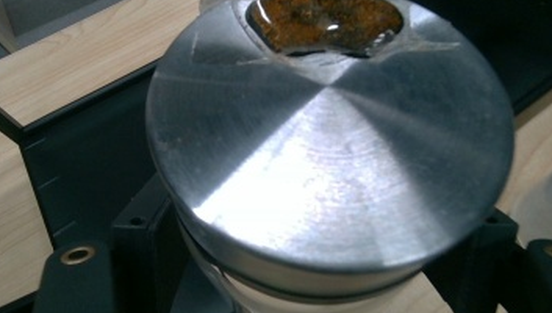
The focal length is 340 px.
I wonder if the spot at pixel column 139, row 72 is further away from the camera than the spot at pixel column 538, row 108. yes
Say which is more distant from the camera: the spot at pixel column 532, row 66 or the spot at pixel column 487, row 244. the spot at pixel column 532, row 66
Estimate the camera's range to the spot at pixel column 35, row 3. 138.5 centimetres
